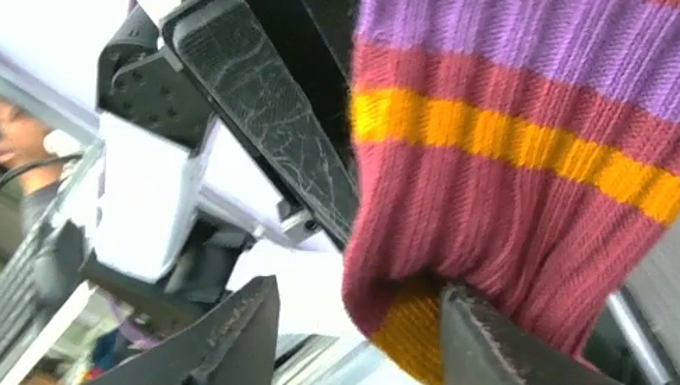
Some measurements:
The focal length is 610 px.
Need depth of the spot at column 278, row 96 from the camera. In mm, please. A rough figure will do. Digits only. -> 160
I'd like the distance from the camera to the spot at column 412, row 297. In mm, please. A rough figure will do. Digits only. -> 136
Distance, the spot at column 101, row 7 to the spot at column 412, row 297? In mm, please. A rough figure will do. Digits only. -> 600
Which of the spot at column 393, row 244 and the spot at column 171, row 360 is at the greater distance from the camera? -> spot at column 393, row 244
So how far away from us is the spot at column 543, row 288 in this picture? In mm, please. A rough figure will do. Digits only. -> 129
